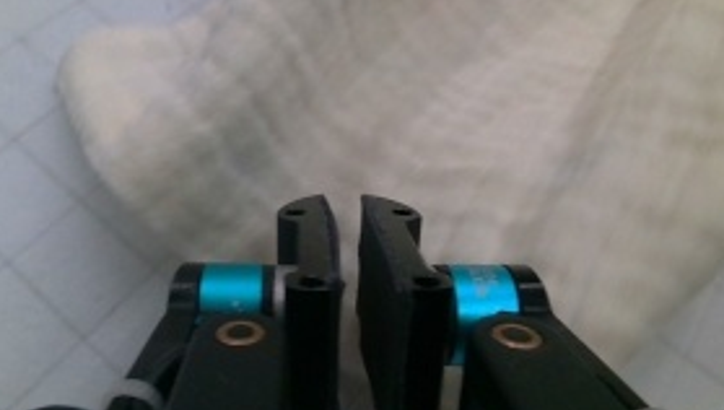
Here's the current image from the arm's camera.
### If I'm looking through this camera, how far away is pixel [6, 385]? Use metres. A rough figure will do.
0.10

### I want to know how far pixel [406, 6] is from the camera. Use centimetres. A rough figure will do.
15

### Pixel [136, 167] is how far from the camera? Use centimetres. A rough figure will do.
10

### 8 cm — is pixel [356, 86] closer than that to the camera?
No

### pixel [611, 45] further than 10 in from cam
No

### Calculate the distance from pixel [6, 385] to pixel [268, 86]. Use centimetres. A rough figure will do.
8

